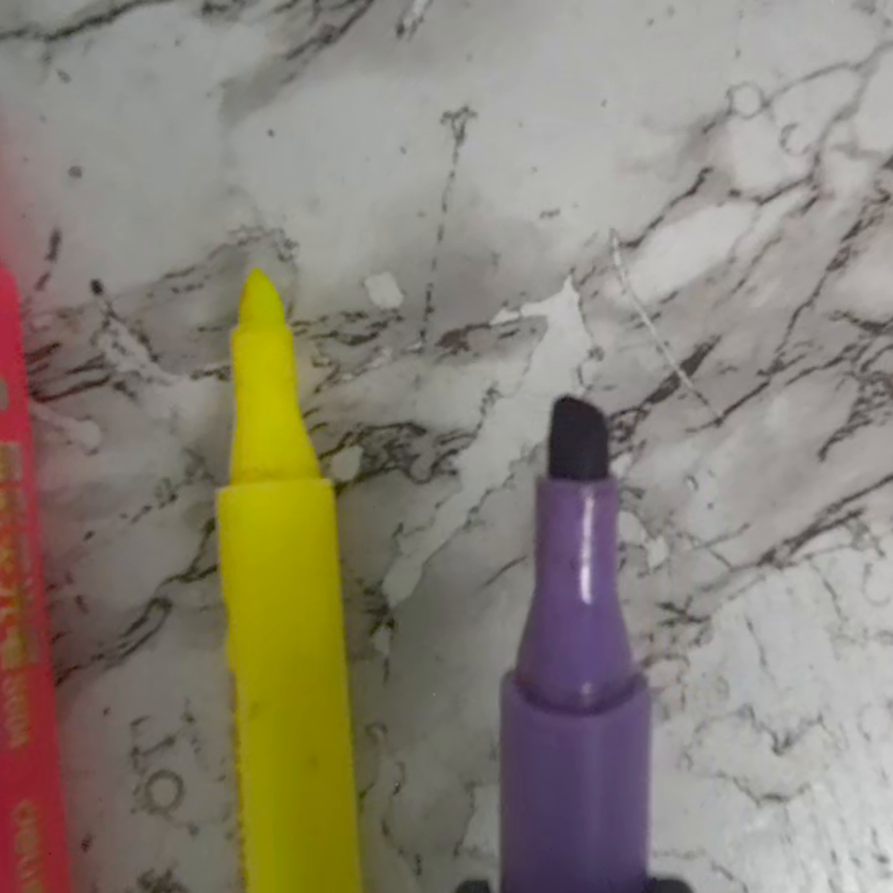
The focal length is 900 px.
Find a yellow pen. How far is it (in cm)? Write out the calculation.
Position in the image: (275, 503)
Opposite edges: (237, 739), (350, 732)
Size in pixels = sqrt((350 - 237)**2 + (739 - 732)**2) = 113 px
True size ~ 1.4 cm
Distance from the camera = focal length * true size / size in pixels = 900 * 1.4 / 113 = 11.2 cm
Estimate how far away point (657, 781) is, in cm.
12.4
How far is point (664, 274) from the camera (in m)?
0.130
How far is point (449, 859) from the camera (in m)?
0.123
